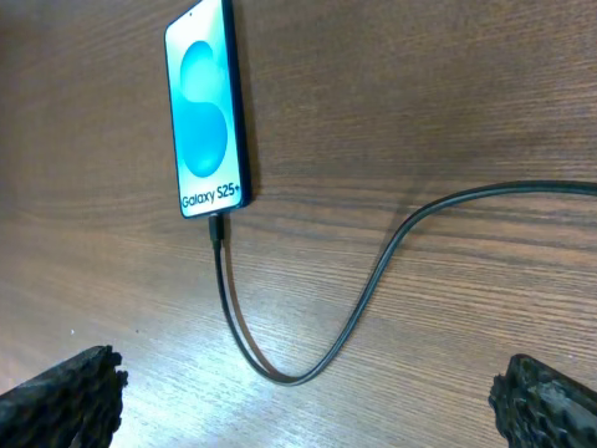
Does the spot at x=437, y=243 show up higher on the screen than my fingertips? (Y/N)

Y

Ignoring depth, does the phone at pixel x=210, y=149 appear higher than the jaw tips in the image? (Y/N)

Y

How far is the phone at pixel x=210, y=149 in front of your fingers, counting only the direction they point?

22.2 cm

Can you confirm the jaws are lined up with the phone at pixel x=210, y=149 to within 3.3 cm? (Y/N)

N

